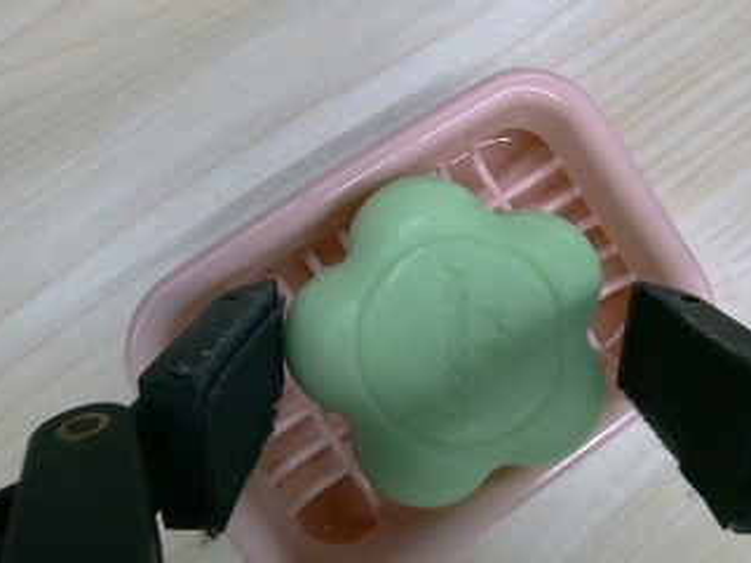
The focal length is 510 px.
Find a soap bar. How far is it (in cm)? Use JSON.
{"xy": [437, 348], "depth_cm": 9.3}
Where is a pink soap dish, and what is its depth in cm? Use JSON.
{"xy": [517, 139], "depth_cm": 13.5}
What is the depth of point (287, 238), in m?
0.115
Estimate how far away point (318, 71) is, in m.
0.146
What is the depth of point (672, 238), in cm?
12.1
